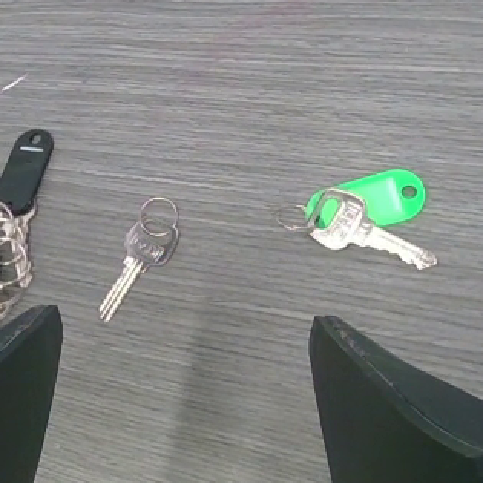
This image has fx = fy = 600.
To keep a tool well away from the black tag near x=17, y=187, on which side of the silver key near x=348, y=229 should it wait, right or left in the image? Right
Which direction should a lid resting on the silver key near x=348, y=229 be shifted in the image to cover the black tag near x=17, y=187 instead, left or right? Left
